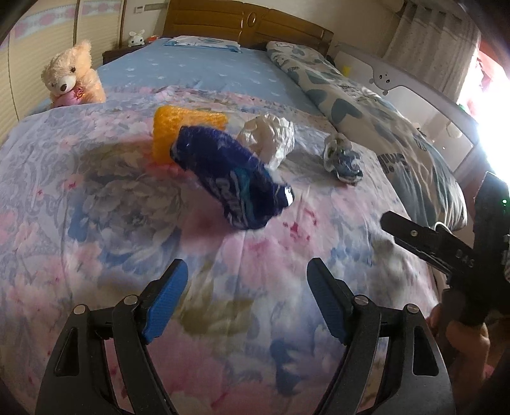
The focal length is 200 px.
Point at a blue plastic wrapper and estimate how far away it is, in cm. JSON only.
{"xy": [225, 167], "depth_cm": 13.9}
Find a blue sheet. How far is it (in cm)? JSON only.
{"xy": [248, 72], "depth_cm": 84.0}
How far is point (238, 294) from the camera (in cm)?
13.5
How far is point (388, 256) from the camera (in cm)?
19.0
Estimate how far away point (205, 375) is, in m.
0.092
